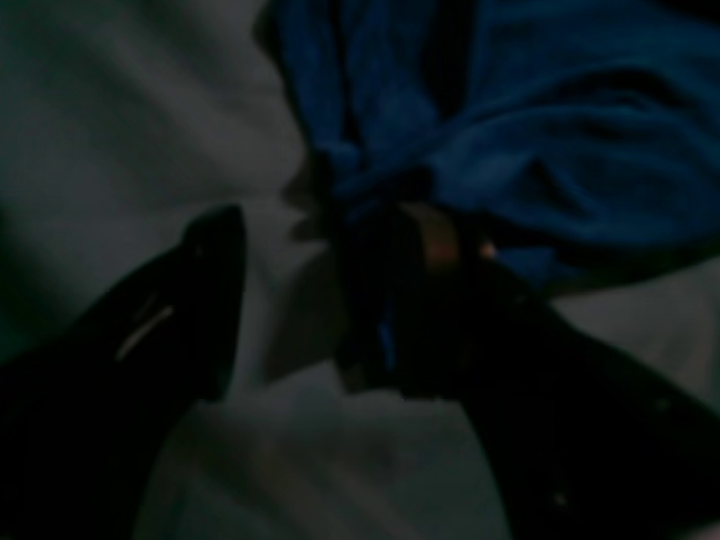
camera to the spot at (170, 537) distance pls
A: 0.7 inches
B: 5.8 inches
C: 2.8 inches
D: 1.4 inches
B
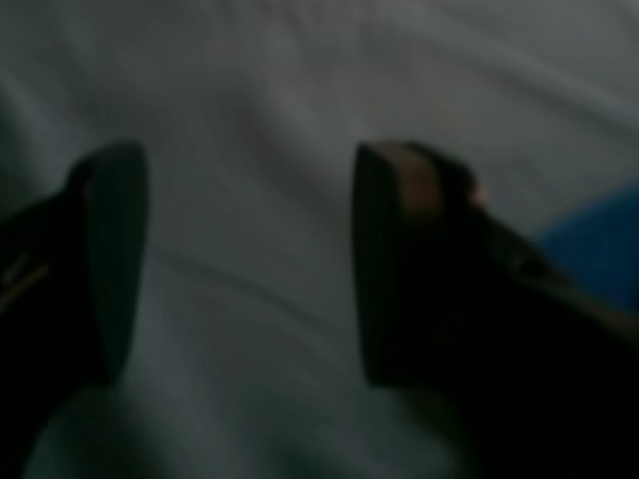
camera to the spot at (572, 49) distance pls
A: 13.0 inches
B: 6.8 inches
A
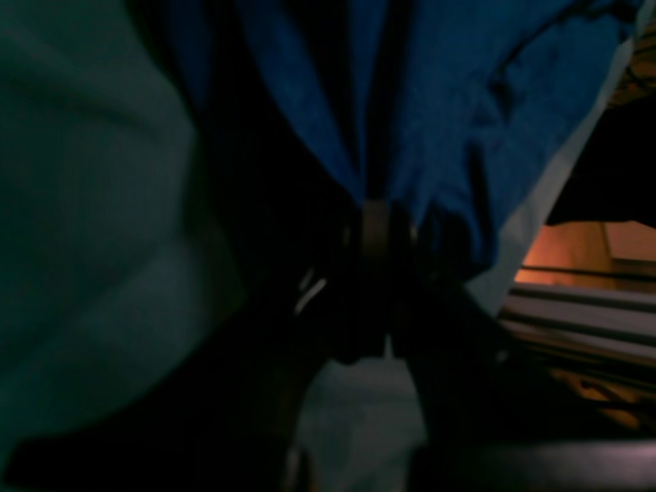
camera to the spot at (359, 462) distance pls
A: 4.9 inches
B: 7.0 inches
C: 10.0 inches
B
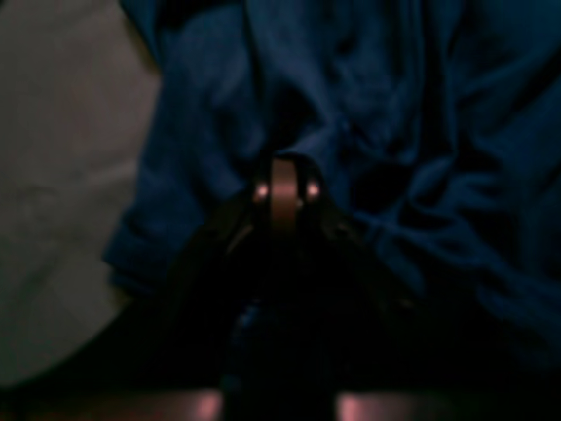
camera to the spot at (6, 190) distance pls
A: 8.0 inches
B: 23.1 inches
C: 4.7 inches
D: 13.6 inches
A
